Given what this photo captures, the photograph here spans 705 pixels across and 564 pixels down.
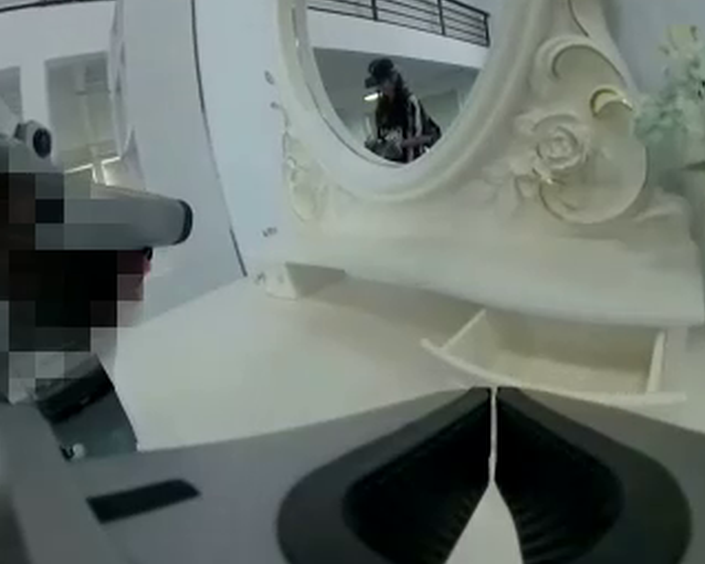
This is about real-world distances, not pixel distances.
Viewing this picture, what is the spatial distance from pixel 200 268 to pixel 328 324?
3.156 feet

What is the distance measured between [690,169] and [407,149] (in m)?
0.366

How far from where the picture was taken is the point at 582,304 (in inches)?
7.52

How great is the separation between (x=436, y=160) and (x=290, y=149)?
14.86 inches

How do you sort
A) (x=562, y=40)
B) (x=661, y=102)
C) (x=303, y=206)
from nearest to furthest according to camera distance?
(x=661, y=102) → (x=562, y=40) → (x=303, y=206)

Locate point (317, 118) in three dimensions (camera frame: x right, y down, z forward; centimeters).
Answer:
(-7.6, -28.1, 57.0)

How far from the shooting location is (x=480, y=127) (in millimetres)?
308

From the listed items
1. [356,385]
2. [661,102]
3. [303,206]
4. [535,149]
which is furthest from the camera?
[303,206]

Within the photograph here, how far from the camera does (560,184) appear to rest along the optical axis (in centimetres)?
26.4

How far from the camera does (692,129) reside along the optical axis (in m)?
0.101

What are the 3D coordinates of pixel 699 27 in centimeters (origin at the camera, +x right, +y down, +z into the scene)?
(26.7, -21.0, 12.0)

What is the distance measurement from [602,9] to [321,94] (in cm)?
49.0

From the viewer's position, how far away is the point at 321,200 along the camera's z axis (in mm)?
644

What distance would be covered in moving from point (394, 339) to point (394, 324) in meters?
0.035

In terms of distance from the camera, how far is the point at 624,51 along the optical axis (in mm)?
181

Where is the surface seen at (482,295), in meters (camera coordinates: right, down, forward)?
(0.102, 0.013, 0.257)

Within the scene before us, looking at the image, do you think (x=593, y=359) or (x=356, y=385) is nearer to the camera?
(x=593, y=359)

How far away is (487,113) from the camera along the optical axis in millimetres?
294

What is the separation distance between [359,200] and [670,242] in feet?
1.464

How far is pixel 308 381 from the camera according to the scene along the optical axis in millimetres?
402

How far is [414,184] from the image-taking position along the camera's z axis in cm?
42.1

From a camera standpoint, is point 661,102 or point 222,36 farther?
point 222,36

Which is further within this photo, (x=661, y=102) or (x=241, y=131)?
(x=241, y=131)
